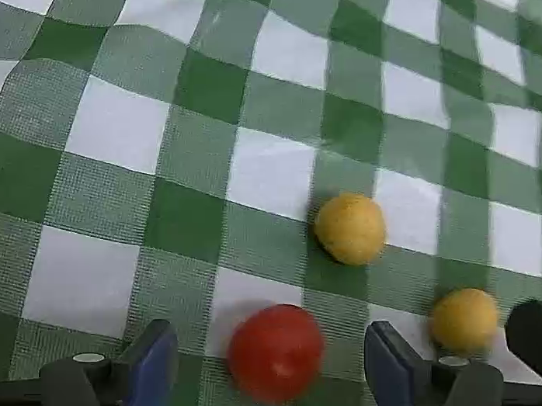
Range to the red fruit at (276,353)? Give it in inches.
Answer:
roughly 6.8 inches
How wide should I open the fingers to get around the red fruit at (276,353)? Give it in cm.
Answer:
roughly 3.1 centimeters
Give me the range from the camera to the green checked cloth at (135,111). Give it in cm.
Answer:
roughly 20.8 centimeters
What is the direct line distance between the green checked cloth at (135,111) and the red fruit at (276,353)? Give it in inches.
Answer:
roughly 4.0 inches
